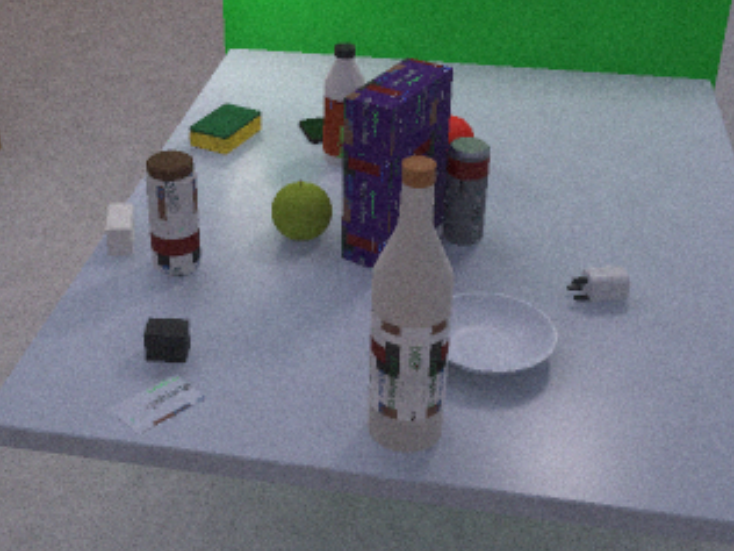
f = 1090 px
what's the gap in depth from the block at (168, 340) to the sponge at (226, 129)
The depth of the sponge at (226, 129) exceeds that of the block at (168, 340) by 0.45 m.
The spot at (335, 103) is less than 0.7 m from camera, true?
No.
Camera-to-spot at (419, 89) range?
The scene depth at the spot at (419, 89) is 1.30 m.
Find the depth of the can at (465, 191).
In camera coordinates, the can at (465, 191) has a depth of 1.38 m.
Compare the depth of the spot at (279, 110) and the spot at (193, 403). Which is farther?
Of the spot at (279, 110) and the spot at (193, 403), the one with the larger depth is the spot at (279, 110).
Straight-line distance, the card at (156, 403) to the spot at (193, 403)?
The distance separating the card at (156, 403) and the spot at (193, 403) is roughly 0.04 m.
What's the spatial distance between the sponge at (226, 129) and the block at (168, 340)?
The 3D distance between the sponge at (226, 129) and the block at (168, 340) comes to 0.53 m.
Which is at less depth: the card at (156, 403) or the spot at (440, 215)?
Depth-wise, of the card at (156, 403) and the spot at (440, 215), the nearer is the card at (156, 403).
